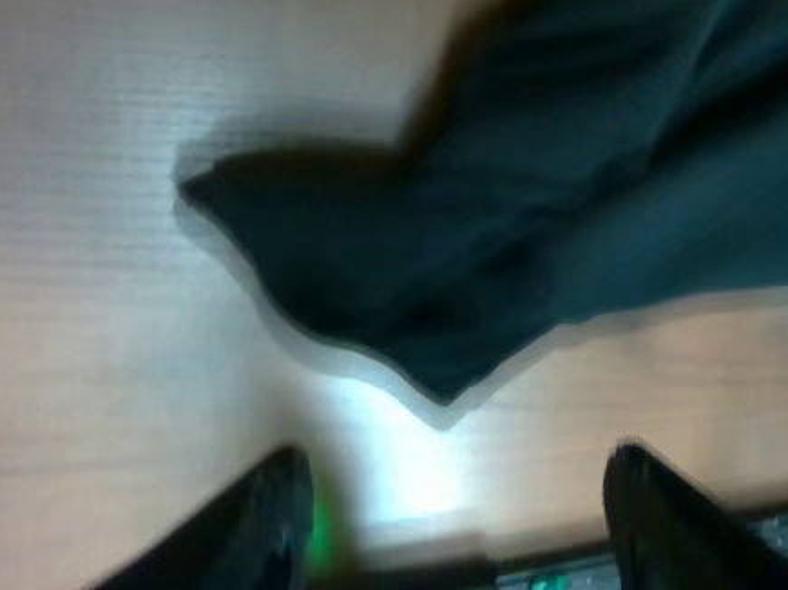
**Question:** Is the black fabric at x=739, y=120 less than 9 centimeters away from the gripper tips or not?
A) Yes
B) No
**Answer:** B) No

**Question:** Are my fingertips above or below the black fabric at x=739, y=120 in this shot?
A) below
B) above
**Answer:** A) below

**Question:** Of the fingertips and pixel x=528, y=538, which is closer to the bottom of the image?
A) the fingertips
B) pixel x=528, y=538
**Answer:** B) pixel x=528, y=538

